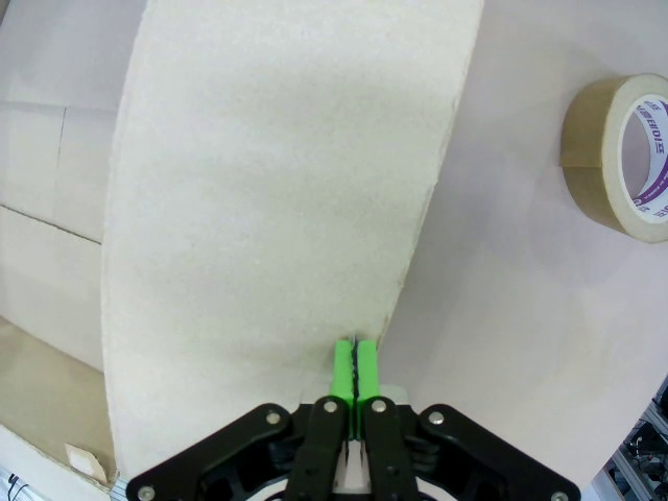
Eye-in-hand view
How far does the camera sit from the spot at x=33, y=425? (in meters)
Around 0.198 meters.
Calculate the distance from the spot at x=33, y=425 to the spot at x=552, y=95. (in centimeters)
Somewhere around 44.6 centimeters.
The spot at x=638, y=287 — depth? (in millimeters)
It's 241 millimeters away.
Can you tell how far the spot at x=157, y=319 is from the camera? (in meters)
About 0.138 meters.
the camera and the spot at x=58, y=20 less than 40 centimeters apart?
yep
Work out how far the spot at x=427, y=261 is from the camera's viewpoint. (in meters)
About 0.241 meters from the camera.
